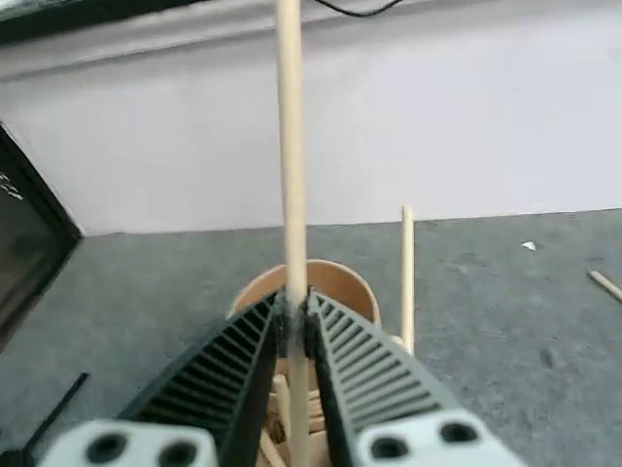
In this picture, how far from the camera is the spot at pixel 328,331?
~109 millimetres

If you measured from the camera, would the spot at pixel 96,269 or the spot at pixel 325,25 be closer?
the spot at pixel 325,25

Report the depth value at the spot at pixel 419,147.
~443 millimetres

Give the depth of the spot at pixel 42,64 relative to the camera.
~452 millimetres

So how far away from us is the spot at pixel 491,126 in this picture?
~415 millimetres

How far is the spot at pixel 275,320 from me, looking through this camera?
~122 millimetres

